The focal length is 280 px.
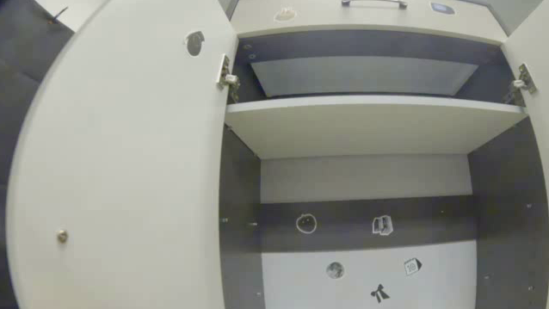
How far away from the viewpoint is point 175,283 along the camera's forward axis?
0.259 m

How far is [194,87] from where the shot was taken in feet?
1.123

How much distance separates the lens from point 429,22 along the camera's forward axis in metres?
0.418

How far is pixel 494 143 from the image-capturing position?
1.515 feet

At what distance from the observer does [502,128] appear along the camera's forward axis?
414 mm

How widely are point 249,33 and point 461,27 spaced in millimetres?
411

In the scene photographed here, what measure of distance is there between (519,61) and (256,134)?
21.52 inches

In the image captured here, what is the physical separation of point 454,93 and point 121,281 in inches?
32.23

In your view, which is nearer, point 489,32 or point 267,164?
point 489,32

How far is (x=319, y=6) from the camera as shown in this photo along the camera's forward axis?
476 mm

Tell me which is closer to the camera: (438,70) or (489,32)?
(489,32)

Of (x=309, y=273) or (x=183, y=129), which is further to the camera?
(x=309, y=273)

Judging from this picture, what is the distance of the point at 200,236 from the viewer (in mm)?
333

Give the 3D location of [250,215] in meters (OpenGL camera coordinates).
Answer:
(-0.055, -0.151, -0.595)

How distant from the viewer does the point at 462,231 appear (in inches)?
21.20

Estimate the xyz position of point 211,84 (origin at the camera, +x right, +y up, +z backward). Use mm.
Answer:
(-95, 117, -388)

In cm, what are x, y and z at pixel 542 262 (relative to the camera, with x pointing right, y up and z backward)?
(43.6, -18.5, -25.6)

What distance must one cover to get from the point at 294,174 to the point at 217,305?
41.9 centimetres

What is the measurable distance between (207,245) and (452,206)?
576mm

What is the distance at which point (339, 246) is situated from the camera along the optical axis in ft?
1.967

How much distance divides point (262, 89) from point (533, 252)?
75.1cm
